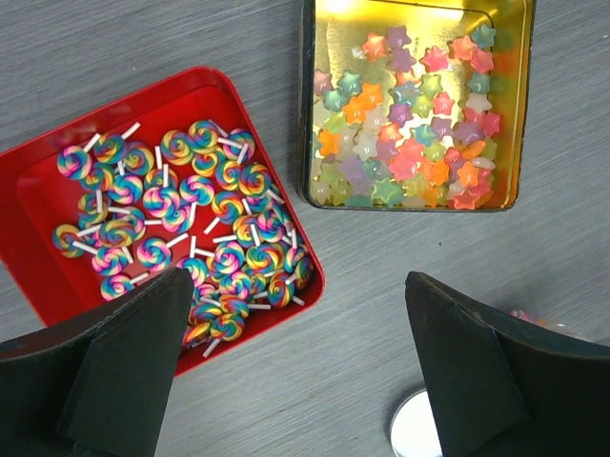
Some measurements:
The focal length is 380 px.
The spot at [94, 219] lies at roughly 28.1cm from the camera.
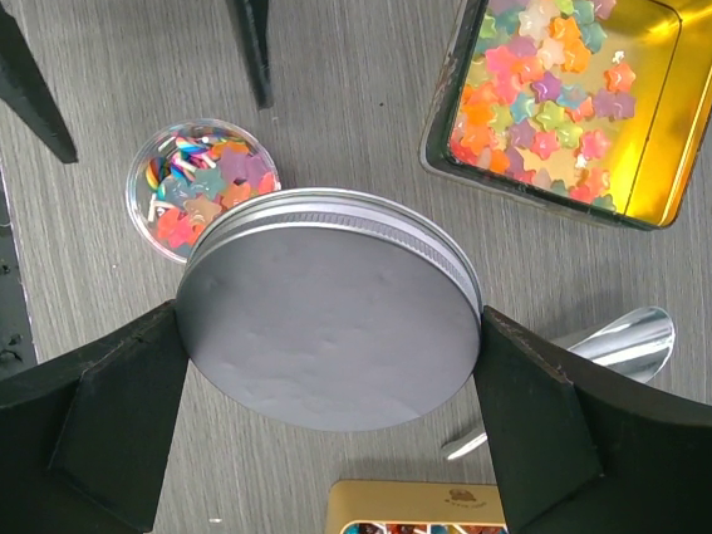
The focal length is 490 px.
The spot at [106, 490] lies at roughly 9.4cm from the camera.
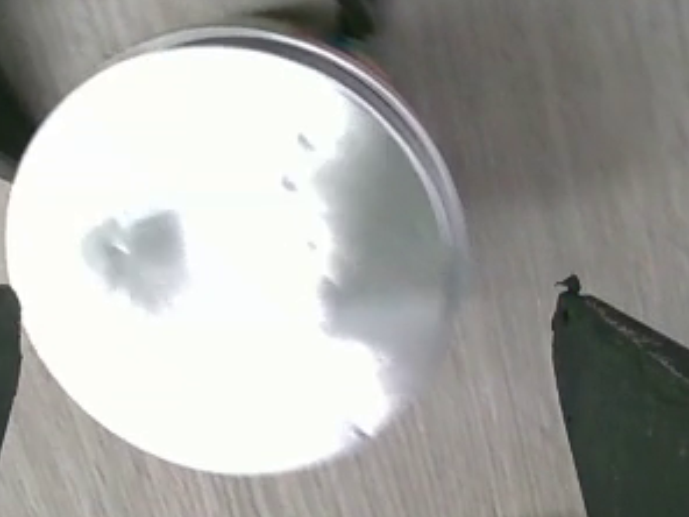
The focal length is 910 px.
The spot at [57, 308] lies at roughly 16.6cm from the camera.
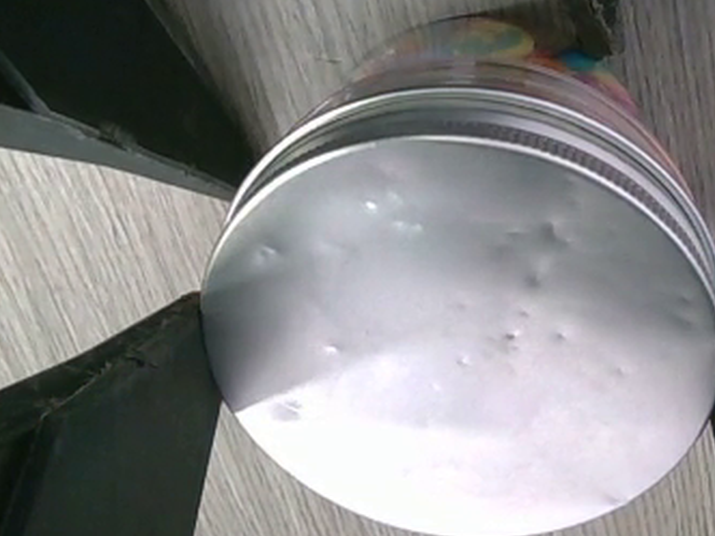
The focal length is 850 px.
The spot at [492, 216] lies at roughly 11.5cm from the camera.
